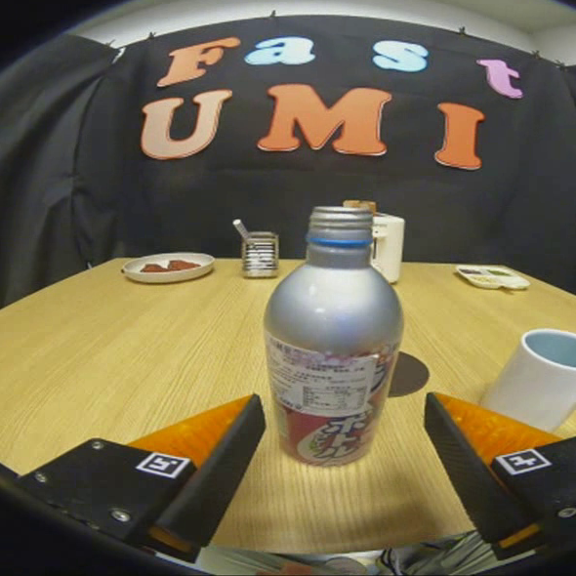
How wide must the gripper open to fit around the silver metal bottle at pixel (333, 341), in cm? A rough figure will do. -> 6
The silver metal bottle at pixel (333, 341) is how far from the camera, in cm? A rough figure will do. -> 13
